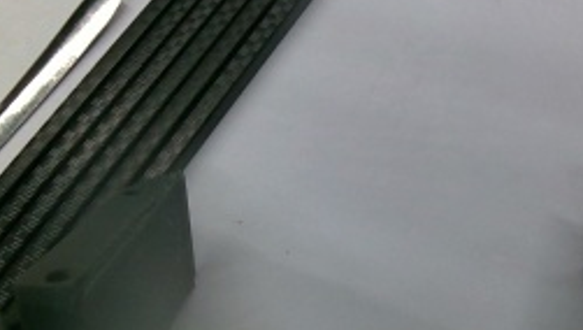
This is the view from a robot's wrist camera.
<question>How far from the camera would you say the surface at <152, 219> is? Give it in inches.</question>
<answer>3.0 in or so.</answer>
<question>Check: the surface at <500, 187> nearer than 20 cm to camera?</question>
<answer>yes</answer>
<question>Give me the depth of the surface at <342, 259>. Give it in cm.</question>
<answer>About 10.2 cm from the camera.</answer>
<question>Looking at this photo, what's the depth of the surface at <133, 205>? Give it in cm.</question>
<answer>I'd estimate 7.8 cm.</answer>
